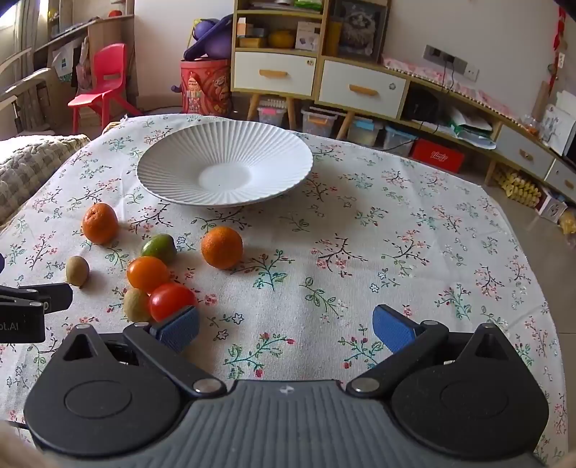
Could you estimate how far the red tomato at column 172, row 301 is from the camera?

0.172 metres

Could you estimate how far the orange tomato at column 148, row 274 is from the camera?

0.191 metres

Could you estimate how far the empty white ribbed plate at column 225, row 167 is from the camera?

0.333 metres

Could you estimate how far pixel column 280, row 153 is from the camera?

0.331 metres

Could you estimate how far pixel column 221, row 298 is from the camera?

0.211 metres

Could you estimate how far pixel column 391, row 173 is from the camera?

0.398 metres

